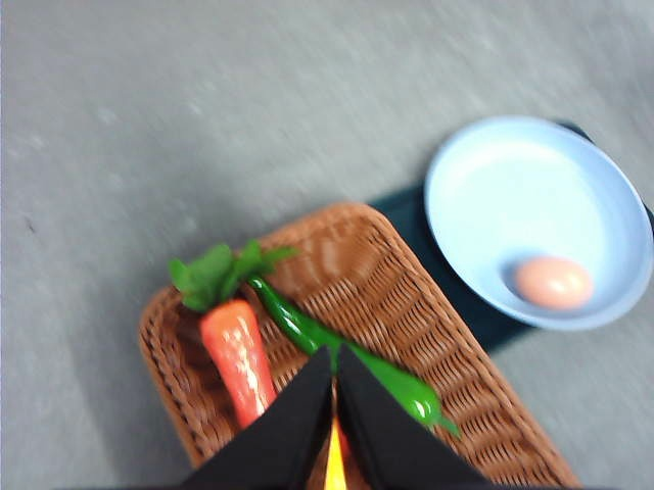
<question>The plate located at (518, 189) is the target. Which way does the basket located at (355, 276) have to move in the image to reach it, right or left?</question>
<answer>Right</answer>
<question>Vertically in the image, from the small smooth salmon-pink egg located at (555, 283) to the plate located at (518, 189): up or down?</question>
<answer>Up</answer>
<question>Is the width of the small smooth salmon-pink egg located at (555, 283) greater than 71 mm? (Y/N)</question>
<answer>N</answer>
<question>For the small smooth salmon-pink egg located at (555, 283), the stationary target, which direction must the basket located at (355, 276) be moved horizontally in the image?</question>
<answer>Right</answer>
